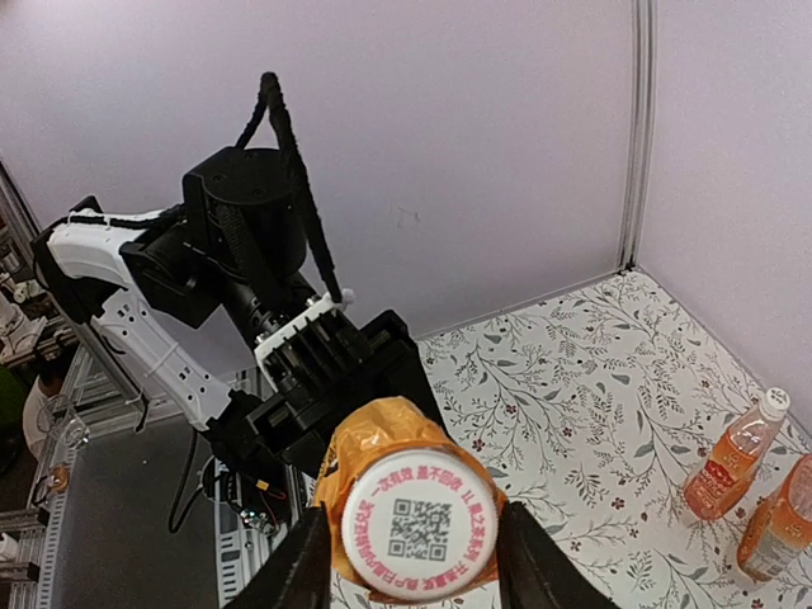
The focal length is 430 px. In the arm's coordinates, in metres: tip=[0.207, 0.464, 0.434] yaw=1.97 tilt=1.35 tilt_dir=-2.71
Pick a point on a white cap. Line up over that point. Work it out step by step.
White cap: at (419, 520)
Spot straight below the gripper: (413, 523)
Offset right in the image: about 0.004 m
Offset up in the image: about -0.006 m
Image right, in the arm's axes = (cos(yaw), sin(yaw)) = (cos(1.97), sin(1.97)) = (-0.389, 0.921)
Image up, in the arm's axes = (-sin(yaw), cos(yaw)) = (-0.921, -0.389)
Move = offset right * image right + offset up * image up = 0.004 * (-0.389, 0.921) + (-0.006) * (-0.921, -0.389) = (0.004, 0.006) m
New position = tip + move = (0.207, 0.464) + (0.004, 0.006) = (0.211, 0.470) m
Length of the move = sqrt(0.004^2 + 0.006^2) = 0.007 m
Already lined up (within 0.02 m)? 0.007 < 0.02, so yes
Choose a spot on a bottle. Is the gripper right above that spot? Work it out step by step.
Bottle: at (714, 489)
Spot straight below the gripper: (413, 523)
Offset right in the image: about 0.277 m
Offset up in the image: about 0.112 m
Image right, in the arm's axes = (cos(yaw), sin(yaw)) = (cos(1.97), sin(1.97)) = (-0.389, 0.921)
Image up, in the arm's axes = (-sin(yaw), cos(yaw)) = (-0.921, -0.389)
Move = offset right * image right + offset up * image up = 0.277 * (-0.389, 0.921) + 0.112 * (-0.921, -0.389) = (-0.211, 0.212) m
New position = tip + move = (0.207, 0.464) + (-0.211, 0.212) = (-0.004, 0.676) m
Length of the move = sqrt((-0.211)^2 + 0.212^2) = 0.299 m
Lined up (within 0.02 m)? 0.299 >= 0.02, so no
